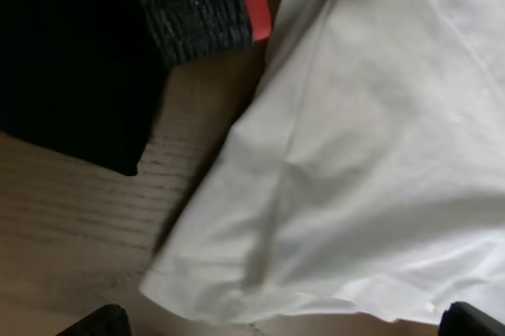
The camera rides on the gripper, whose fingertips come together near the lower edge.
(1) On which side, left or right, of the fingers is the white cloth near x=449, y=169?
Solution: Right.
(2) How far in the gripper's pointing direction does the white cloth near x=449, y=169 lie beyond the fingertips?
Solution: 15.2 centimetres.
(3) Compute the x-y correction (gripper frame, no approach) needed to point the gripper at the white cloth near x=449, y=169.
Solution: 9.8 centimetres right / 2.9 centimetres down.
